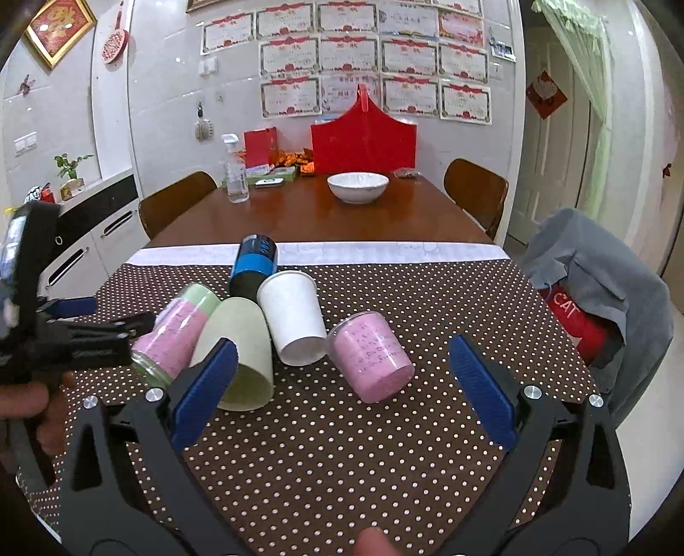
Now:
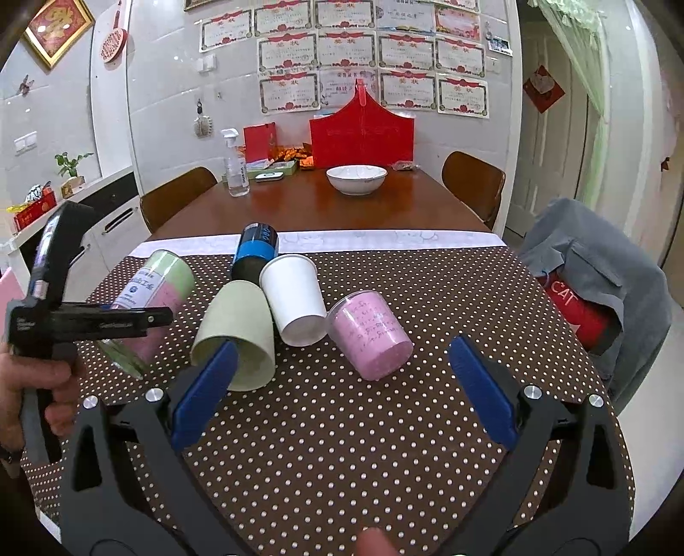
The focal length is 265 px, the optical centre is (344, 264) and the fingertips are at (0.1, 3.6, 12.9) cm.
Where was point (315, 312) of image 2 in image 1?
[314, 332]
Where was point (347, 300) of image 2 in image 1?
[348, 321]
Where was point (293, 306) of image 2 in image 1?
[292, 325]
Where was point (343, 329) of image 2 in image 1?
[343, 351]
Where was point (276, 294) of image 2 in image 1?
[274, 313]
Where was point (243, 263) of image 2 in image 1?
[241, 278]
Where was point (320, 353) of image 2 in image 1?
[319, 373]
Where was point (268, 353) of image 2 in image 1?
[266, 376]
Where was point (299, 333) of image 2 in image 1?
[298, 353]
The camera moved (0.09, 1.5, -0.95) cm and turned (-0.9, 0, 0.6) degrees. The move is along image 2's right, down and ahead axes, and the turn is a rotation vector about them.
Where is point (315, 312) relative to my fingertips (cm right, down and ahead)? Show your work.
Match in image 1: (314, 332)
Lens distortion: too large to triangulate
Depth by eye ~ 25.7 cm
Right of the camera = (x - centre x) * depth / focal length = (315 - 344) * 25.7 / 265 = -2.8 cm
Down from the camera = (y - centre y) * depth / focal length = (312 - 264) * 25.7 / 265 = 4.7 cm
Offset = (right, down, depth) - fingertips = (-2.8, 4.7, 25.7) - (0.1, 3.6, 12.9) = (-2.9, 1.1, 12.8) cm
Between the fingers? no
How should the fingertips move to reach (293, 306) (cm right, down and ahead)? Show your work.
Match in image 1: (292, 325)
Lens distortion: too large to triangulate
Depth by eye ~ 25.6 cm
Right of the camera = (x - centre x) * depth / focal length = (293 - 344) * 25.6 / 265 = -4.9 cm
Down from the camera = (y - centre y) * depth / focal length = (306 - 264) * 25.6 / 265 = 4.1 cm
Offset = (right, down, depth) - fingertips = (-4.9, 4.1, 25.6) - (0.1, 3.6, 12.9) = (-5.0, 0.5, 12.7) cm
Between the fingers? no
